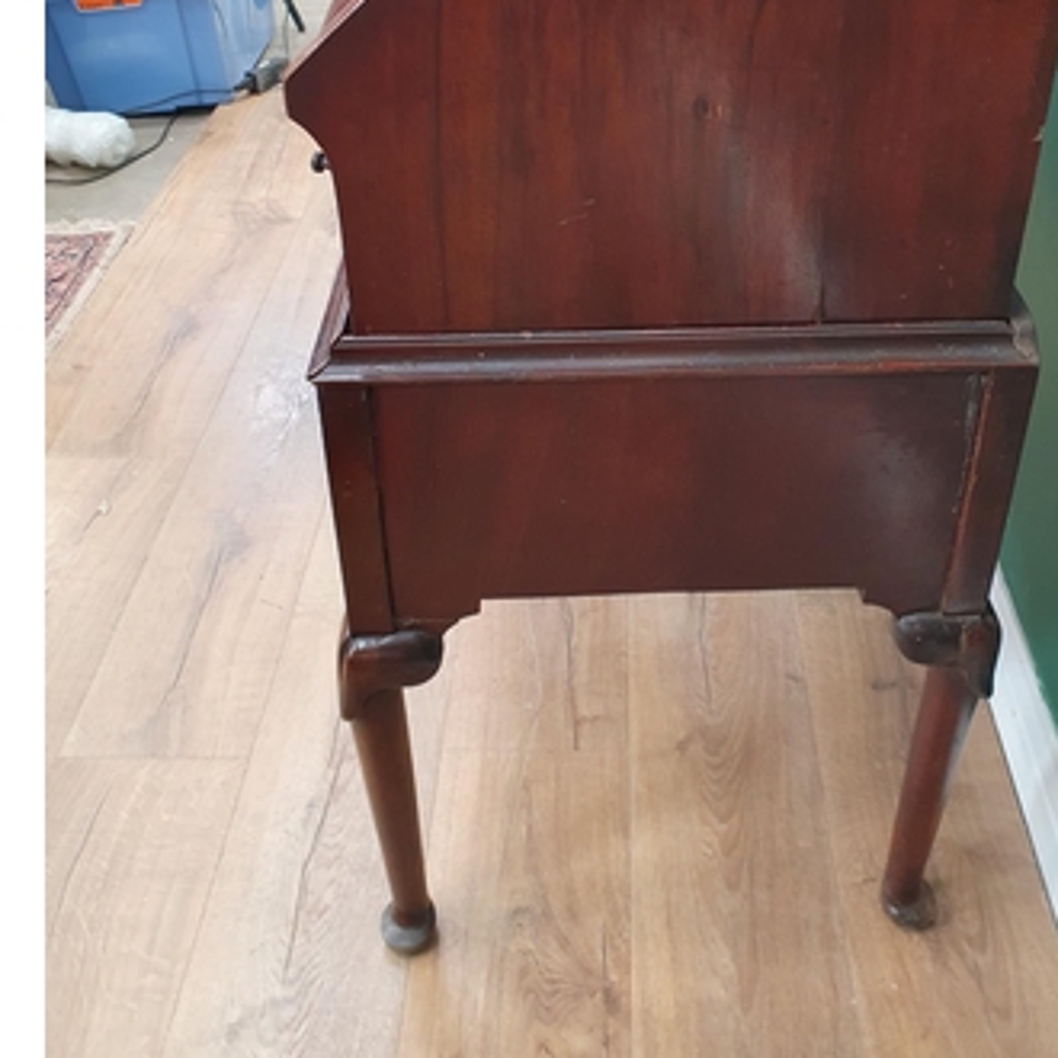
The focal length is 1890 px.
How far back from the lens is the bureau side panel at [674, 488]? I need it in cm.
153 cm
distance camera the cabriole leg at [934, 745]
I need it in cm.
171 cm
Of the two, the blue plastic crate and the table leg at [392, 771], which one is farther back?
The blue plastic crate
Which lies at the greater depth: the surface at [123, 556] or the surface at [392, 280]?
The surface at [123, 556]
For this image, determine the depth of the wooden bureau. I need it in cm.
138 cm
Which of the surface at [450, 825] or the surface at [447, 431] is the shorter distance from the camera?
The surface at [447, 431]
